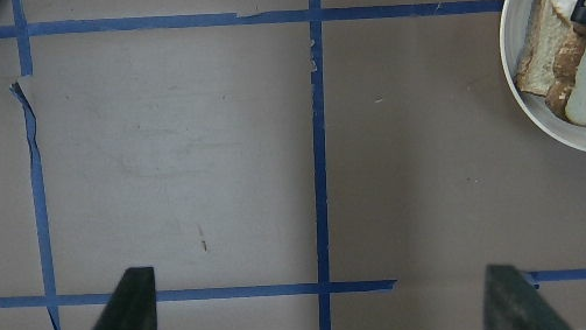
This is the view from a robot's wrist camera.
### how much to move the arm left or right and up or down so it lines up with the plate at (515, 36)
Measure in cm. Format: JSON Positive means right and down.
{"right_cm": 17.9, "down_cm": -6.6}

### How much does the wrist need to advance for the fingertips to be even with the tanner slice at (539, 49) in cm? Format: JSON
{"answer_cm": 27.1}

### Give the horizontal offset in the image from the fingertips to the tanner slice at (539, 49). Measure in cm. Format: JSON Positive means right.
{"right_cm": 19.4}

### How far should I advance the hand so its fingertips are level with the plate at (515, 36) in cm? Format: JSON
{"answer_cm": 28.4}

